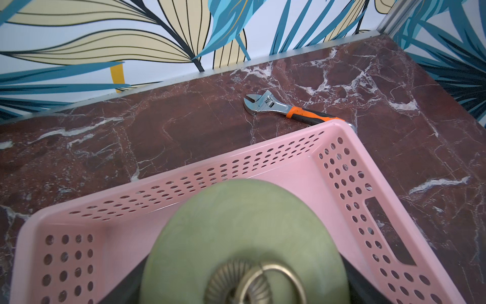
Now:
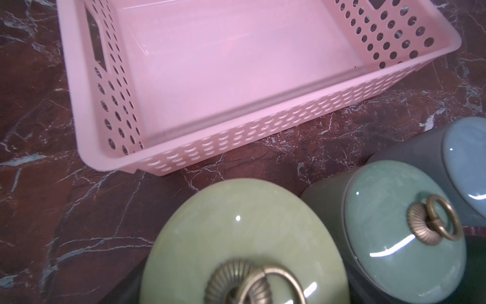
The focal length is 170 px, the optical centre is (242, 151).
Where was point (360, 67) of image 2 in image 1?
hidden
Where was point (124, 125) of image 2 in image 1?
out of view
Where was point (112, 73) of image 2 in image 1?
out of view
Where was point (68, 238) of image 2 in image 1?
out of view
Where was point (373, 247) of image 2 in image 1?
out of view
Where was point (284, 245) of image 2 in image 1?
moved
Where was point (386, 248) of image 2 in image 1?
out of view
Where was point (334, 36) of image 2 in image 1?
[346, 244]
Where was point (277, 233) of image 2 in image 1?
moved
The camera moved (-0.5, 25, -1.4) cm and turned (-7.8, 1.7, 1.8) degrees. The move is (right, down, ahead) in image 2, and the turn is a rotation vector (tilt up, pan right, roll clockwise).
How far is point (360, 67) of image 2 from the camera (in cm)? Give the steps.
In image 1: hidden, so can't triangulate
Estimated depth ≈ 25.4 cm
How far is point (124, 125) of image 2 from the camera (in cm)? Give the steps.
In image 1: out of view, so can't triangulate
Estimated depth ≈ 14.7 cm
